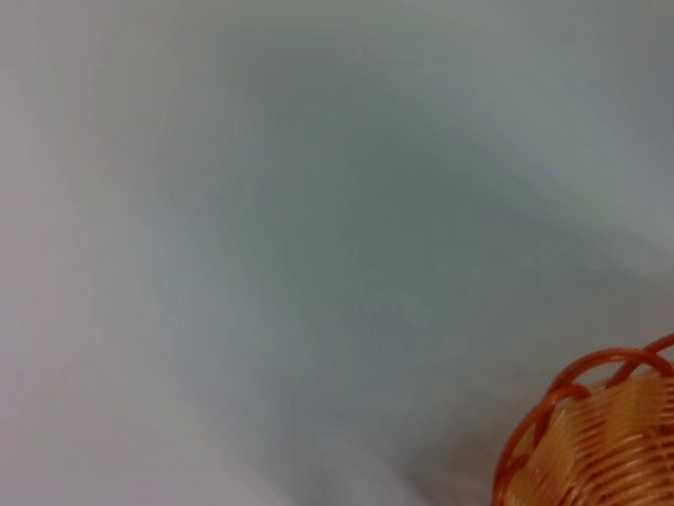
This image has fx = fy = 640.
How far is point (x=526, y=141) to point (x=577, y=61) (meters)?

0.046m

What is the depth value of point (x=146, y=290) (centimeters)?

22.4cm

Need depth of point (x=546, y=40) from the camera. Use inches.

10.6in

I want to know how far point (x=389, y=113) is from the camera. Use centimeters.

25.4cm

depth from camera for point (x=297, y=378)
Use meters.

0.215m

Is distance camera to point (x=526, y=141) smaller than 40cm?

yes

